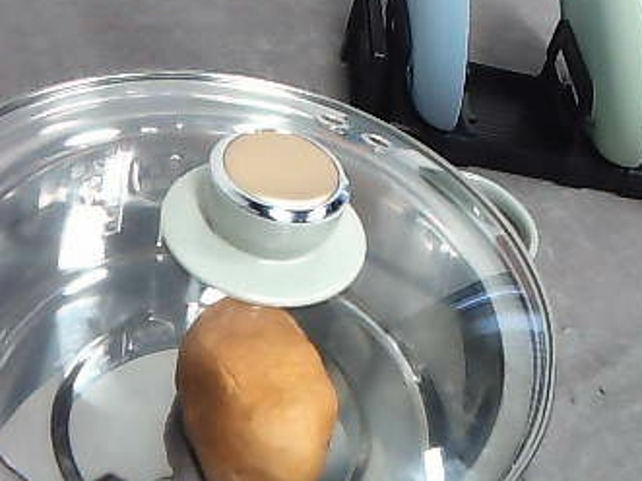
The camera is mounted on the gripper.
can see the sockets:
N
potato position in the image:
(256, 402)
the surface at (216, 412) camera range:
13.8 inches
